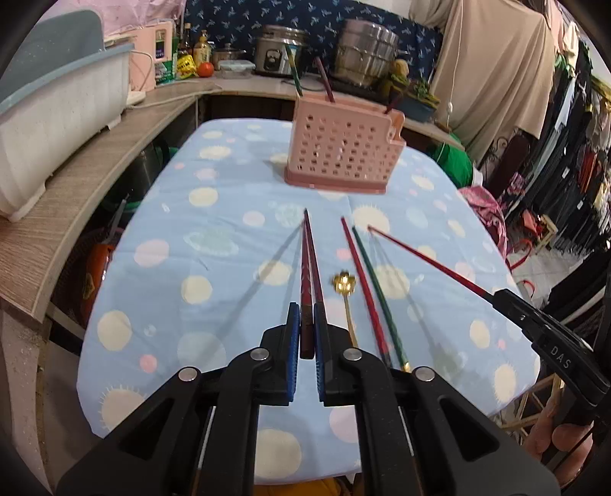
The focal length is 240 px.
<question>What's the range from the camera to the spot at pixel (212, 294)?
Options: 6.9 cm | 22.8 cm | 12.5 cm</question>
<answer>22.8 cm</answer>
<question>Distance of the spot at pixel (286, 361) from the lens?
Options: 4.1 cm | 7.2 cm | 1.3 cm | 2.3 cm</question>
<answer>7.2 cm</answer>
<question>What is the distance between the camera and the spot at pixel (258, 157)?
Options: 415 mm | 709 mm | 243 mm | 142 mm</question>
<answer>415 mm</answer>
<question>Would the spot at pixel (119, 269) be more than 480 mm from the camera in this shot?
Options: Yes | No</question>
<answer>No</answer>
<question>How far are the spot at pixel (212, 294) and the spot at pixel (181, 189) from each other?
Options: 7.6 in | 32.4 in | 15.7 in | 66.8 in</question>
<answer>7.6 in</answer>
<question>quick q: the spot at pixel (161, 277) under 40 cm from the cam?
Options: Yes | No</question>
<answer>Yes</answer>
